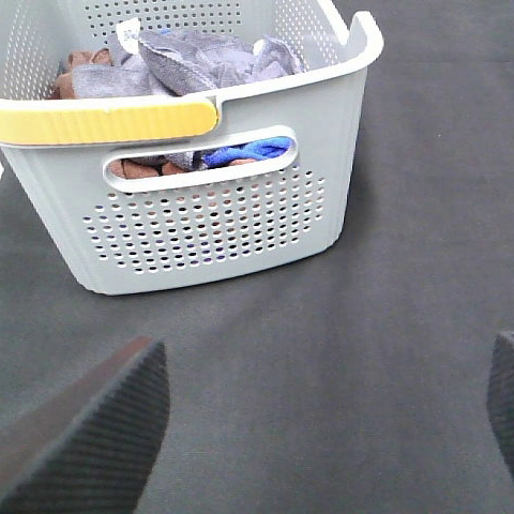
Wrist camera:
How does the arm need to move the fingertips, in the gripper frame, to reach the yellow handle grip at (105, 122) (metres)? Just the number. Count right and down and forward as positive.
(-0.119, -0.026, 0.193)

